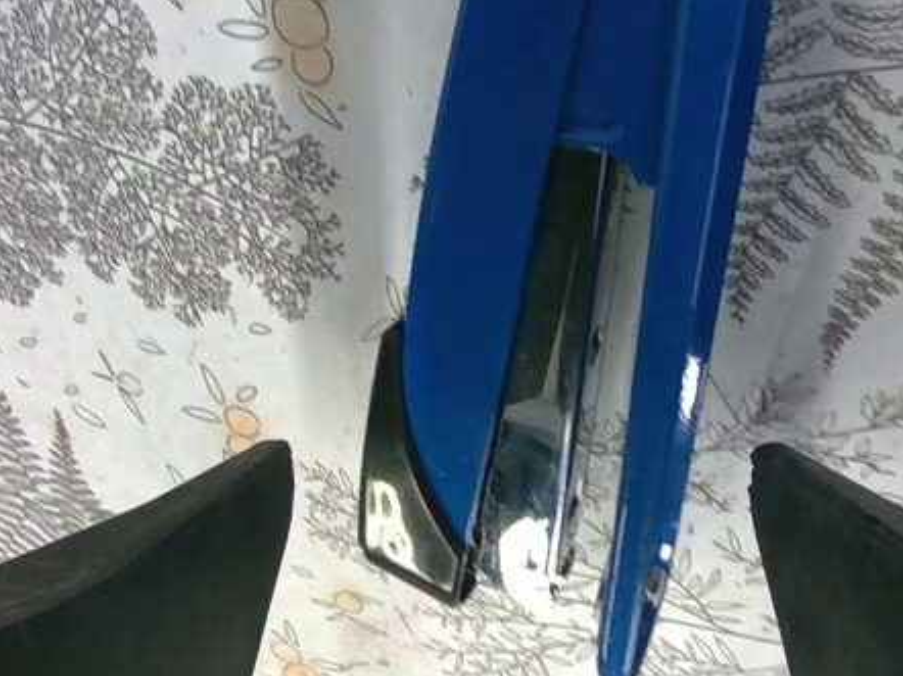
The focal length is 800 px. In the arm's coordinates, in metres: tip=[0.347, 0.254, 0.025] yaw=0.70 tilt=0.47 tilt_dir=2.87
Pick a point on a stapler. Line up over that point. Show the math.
Stapler: at (613, 15)
Spot straight below the gripper: (520, 462)
Error right in the picture ≈ 0.016 m
Error up in the picture ≈ 0.078 m
Picture right, in the arm's axes = (cos(yaw), sin(yaw)) = (cos(0.70), sin(0.70)) = (0.765, 0.644)
Picture up, in the arm's axes = (-sin(yaw), cos(yaw)) = (-0.644, 0.765)
Move = error right × picture right + error up × picture up = 0.016 × (0.765, 0.644) + 0.078 × (-0.644, 0.765) = (-0.038, 0.070) m
New position = tip + move = (0.347, 0.254) + (-0.038, 0.070) = (0.309, 0.324) m
Length of the move = √((-0.038)² + 0.070²) = 0.080 m
Lined up to begin with (within 0.02 m)? 0.080 ≥ 0.02, so no
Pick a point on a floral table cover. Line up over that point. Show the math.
Floral table cover: at (152, 78)
Spot straight below the gripper: (520, 462)
Error right in the picture ≈ -0.080 m
Error up in the picture ≈ 0.063 m
Picture right, in the arm's axes = (cos(yaw), sin(yaw)) = (cos(0.70), sin(0.70)) = (0.765, 0.644)
Picture up, in the arm's axes = (-sin(yaw), cos(yaw)) = (-0.644, 0.765)
Move = error right × picture right + error up × picture up = -0.080 × (0.765, 0.644) + 0.063 × (-0.644, 0.765) = (-0.102, -0.003) m
New position = tip + move = (0.347, 0.254) + (-0.102, -0.003) = (0.245, 0.251) m
Length of the move = √((-0.102)² + (-0.003)²) = 0.102 m
Lined up to begin with (within 0.02 m)? 0.102 ≥ 0.02, so no
